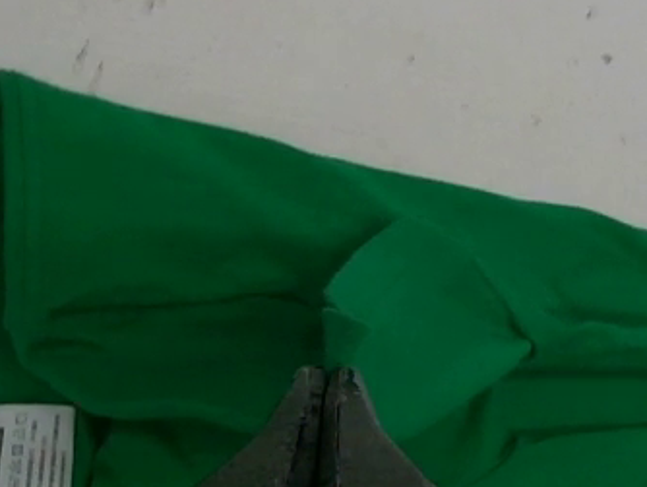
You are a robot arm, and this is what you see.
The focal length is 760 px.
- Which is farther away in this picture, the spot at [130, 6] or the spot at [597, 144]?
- The spot at [597, 144].
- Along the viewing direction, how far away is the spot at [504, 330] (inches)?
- 12.7 in.
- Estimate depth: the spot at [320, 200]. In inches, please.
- 12.4 in.
